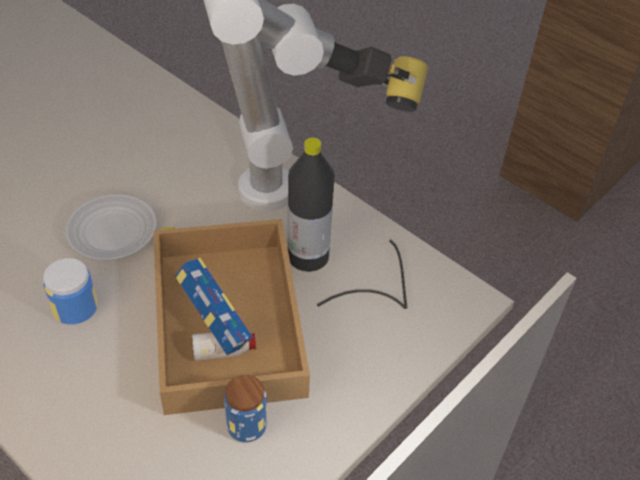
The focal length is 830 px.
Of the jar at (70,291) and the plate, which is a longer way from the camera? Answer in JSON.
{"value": "plate"}
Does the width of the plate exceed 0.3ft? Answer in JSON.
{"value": true}
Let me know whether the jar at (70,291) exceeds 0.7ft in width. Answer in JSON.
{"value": false}
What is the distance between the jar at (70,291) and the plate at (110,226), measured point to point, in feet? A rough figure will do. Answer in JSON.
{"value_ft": 1}
